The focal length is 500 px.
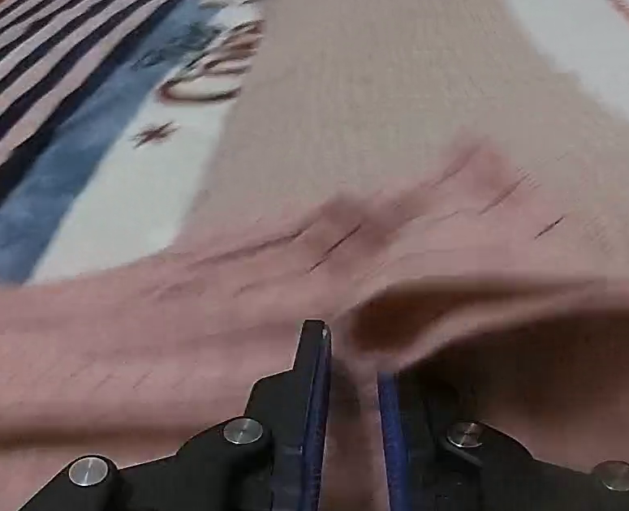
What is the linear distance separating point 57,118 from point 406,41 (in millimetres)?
337

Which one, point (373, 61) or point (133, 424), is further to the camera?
point (373, 61)

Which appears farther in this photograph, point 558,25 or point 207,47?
point 207,47

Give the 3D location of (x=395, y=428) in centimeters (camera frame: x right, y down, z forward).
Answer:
(1.4, 3.1, 8.6)

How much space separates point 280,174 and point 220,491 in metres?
0.209

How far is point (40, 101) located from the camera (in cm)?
45.6

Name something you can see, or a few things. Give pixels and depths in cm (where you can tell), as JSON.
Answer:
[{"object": "pants", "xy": [118, 332]}, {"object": "beige pillow", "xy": [442, 80], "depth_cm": 32.5}]

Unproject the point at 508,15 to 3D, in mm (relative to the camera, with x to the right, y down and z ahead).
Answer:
(183, -227, 411)

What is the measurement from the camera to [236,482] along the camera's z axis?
73 mm

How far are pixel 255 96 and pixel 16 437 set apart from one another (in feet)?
0.943

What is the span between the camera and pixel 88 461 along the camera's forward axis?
0.072 meters

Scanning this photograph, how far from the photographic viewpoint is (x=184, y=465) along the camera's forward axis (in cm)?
7.4

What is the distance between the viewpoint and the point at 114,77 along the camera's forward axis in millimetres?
494

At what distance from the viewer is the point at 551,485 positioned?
0.065 meters

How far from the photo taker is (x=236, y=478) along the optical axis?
7.3 centimetres

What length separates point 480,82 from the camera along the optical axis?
0.319 meters

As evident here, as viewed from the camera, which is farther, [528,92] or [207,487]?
[528,92]

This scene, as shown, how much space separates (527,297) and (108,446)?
128mm
